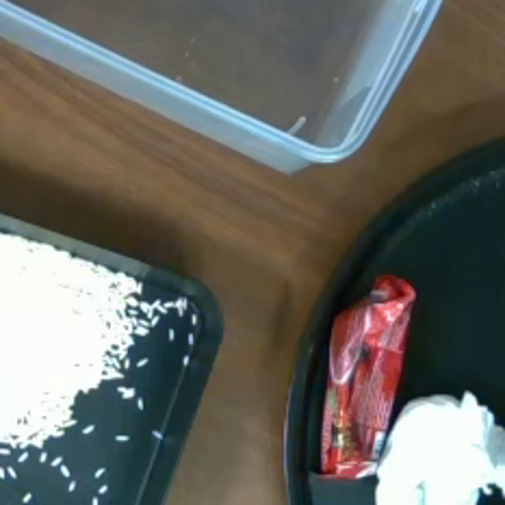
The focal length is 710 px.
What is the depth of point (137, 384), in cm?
39.0
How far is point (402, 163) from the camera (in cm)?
41.0
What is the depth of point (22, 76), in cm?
39.3
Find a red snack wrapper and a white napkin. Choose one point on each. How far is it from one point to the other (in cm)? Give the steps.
Red snack wrapper: pixel (371, 326), depth ≈ 38.2 cm
White napkin: pixel (451, 458), depth ≈ 37.2 cm
Gap across the image ≈ 8.1 cm
Depth gap = 38.2 - 37.2 = 1.0 cm
Straight-line distance = sqrt(gap across the image^2 + depth gap^2) = sqrt(8.1^2 + 1.0^2) = 8.2 cm
